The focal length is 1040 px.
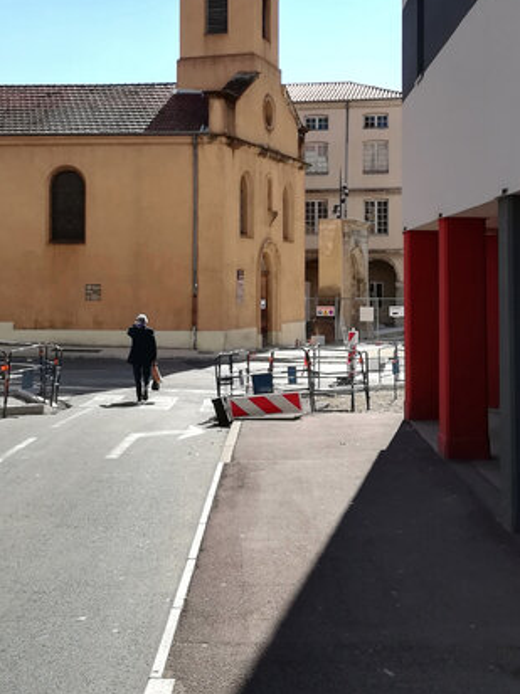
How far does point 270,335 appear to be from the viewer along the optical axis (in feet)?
135

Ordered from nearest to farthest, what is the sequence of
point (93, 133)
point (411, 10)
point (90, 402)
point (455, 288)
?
point (455, 288)
point (411, 10)
point (90, 402)
point (93, 133)

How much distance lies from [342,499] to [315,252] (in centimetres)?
5443

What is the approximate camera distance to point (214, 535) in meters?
9.97

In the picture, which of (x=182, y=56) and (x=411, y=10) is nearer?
(x=411, y=10)

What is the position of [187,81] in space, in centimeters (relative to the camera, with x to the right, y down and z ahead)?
(-279, -1027, 3943)

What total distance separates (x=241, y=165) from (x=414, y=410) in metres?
21.9

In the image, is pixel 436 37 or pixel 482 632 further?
pixel 436 37

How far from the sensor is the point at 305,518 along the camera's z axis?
1075 centimetres

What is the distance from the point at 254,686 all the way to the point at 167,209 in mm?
30614

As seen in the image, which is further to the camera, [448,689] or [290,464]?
[290,464]

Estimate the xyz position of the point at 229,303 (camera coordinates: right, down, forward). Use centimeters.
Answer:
(-107, -156, 3651)

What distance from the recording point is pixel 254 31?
38.7 metres

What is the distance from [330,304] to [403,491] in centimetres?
2994

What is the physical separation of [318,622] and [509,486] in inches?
124

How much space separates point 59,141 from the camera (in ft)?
119

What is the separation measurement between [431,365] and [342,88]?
180ft

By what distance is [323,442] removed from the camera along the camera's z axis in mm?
15882

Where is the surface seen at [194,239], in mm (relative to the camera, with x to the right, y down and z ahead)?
(-2263, -3723, 35667)

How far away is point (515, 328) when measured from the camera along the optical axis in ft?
30.7

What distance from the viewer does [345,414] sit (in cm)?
1974

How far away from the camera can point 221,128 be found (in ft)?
118

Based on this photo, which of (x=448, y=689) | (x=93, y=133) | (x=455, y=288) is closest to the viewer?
(x=448, y=689)
